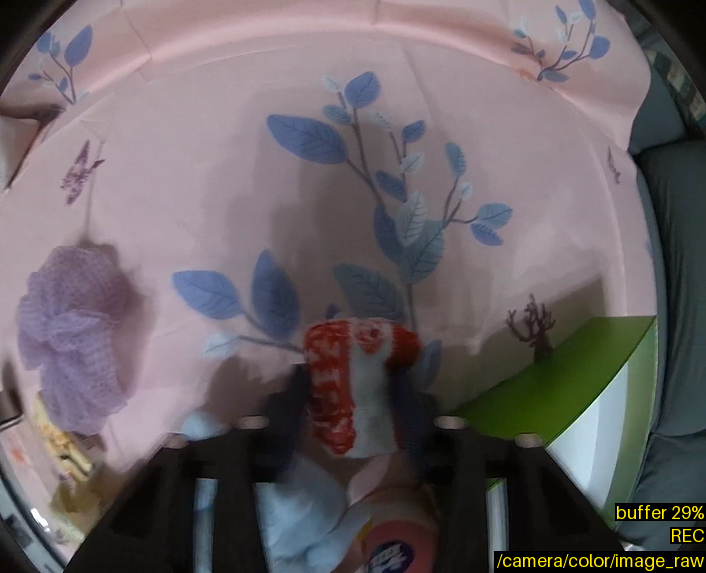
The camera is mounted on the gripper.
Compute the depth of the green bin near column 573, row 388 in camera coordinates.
Approx. 10.1 centimeters
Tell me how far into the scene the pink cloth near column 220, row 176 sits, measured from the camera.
Approx. 13.4 centimeters
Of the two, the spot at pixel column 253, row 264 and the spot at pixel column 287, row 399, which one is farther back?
The spot at pixel column 253, row 264
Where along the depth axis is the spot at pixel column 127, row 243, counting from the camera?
Approx. 12.3 centimeters
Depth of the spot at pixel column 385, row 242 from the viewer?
Approx. 14.5 centimeters
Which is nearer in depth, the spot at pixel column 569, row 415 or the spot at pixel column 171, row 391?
The spot at pixel column 569, row 415
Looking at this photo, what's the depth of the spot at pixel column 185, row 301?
Approx. 12.9 centimeters
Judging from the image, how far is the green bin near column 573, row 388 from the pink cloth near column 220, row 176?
Approx. 22.8 centimeters
